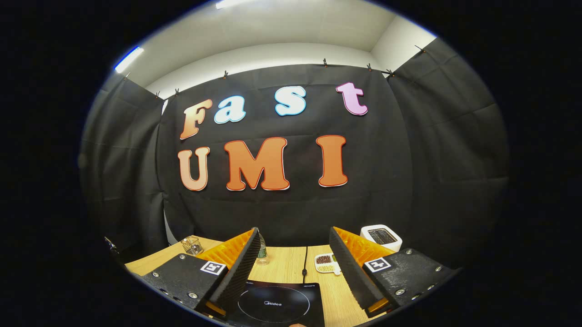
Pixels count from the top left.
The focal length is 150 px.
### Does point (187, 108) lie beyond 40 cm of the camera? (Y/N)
Y

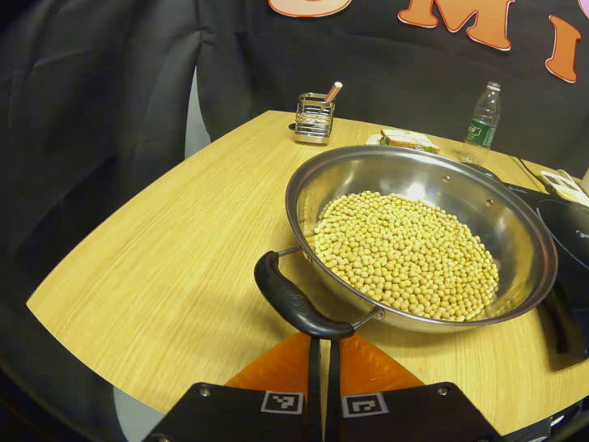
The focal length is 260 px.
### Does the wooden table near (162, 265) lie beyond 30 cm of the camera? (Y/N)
N

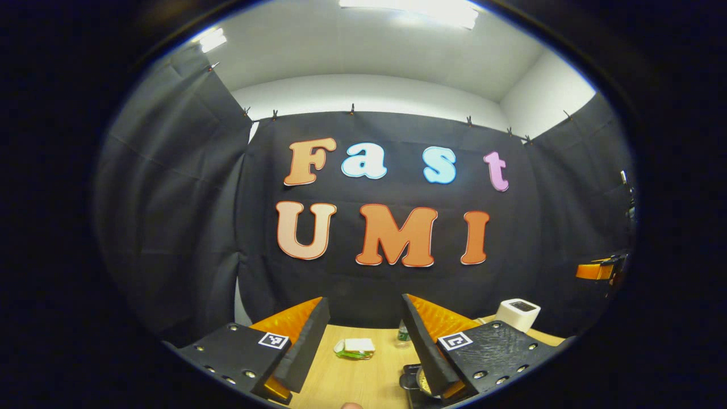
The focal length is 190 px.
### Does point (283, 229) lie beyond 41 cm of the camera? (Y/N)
Y

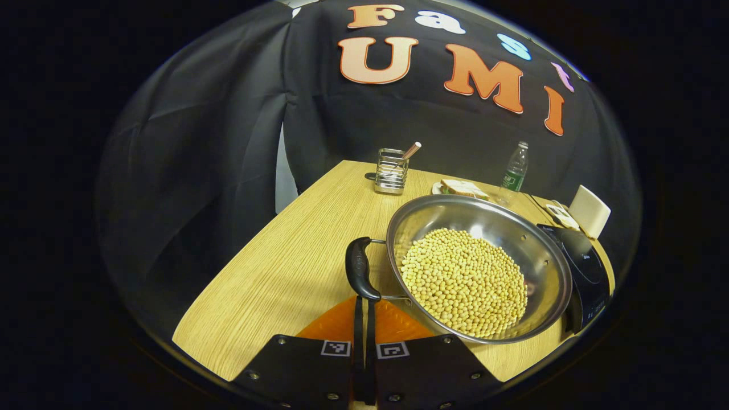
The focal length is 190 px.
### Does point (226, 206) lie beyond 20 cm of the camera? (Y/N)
Y

